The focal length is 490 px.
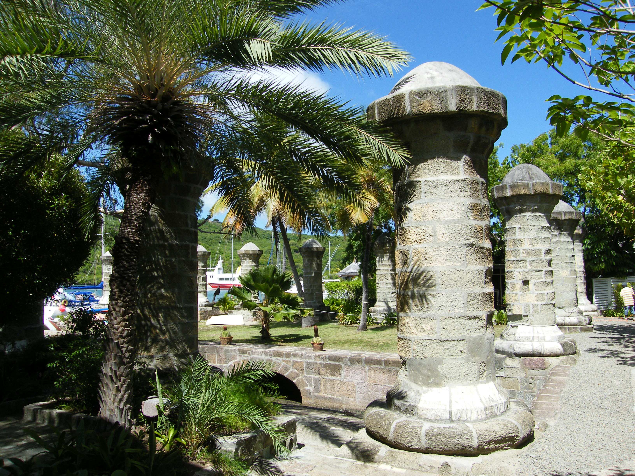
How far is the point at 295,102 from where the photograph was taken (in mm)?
5250

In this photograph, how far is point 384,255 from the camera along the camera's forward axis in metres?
17.3

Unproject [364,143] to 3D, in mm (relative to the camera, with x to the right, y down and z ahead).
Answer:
(450, -915, 4727)

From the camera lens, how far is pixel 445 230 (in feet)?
13.5

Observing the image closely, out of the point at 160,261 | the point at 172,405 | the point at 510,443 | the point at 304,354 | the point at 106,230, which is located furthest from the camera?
the point at 106,230

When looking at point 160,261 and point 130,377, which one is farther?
point 160,261

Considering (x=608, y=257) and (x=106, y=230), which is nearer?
(x=106, y=230)

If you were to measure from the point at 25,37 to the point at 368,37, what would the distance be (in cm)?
322

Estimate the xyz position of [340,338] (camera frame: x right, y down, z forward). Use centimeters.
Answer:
(64, 279, 1363)

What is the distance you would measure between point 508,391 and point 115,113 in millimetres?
6123

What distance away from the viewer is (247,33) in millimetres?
5195

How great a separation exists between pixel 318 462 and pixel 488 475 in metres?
1.89

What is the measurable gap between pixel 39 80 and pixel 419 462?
17.0 ft

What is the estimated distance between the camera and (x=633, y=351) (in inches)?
380

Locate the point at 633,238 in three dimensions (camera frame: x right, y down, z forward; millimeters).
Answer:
(11085, 24, 17172)

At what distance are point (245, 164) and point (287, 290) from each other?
8.05 meters

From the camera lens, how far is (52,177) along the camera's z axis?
759cm

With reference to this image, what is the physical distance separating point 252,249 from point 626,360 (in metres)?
14.2

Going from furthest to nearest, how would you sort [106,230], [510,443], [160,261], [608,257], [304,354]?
[608,257], [106,230], [304,354], [160,261], [510,443]

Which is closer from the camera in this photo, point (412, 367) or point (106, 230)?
point (412, 367)

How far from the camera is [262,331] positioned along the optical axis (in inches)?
526

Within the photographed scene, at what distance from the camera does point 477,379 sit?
13.4 feet

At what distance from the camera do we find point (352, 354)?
9578 mm
